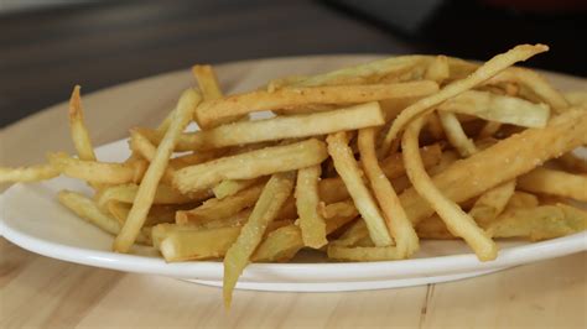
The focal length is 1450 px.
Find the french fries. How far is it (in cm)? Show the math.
Location: (302, 98)
Opposite edges: (196, 110), (436, 85)
Apparent span = sqrt((436 - 196)**2 + (110 - 85)**2) = 241 px
True span ~ 8.2 cm
Distance from the camera = focal length * true span / apparent span = 1450 * 8.2 / 241 = 49.3 cm
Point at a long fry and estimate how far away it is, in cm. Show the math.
Location: (279, 128)
Opposite edges: (147, 137), (383, 115)
Apparent span = sqrt((383 - 147)**2 + (137 - 115)**2) = 237 px
True span ~ 8.0 cm
Distance from the camera = focal length * true span / apparent span = 1450 * 8.0 / 237 = 48.9 cm
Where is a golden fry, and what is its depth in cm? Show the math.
Location: (155, 172)
Opposite edges: (119, 251), (192, 90)
Apparent span = sqrt((192 - 119)**2 + (251 - 90)**2) = 177 px
True span ~ 6.0 cm
Distance from the camera = focal length * true span / apparent span = 1450 * 6.0 / 177 = 49.2 cm
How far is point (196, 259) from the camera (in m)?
0.471
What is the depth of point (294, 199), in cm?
49.3
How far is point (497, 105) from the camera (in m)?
0.509
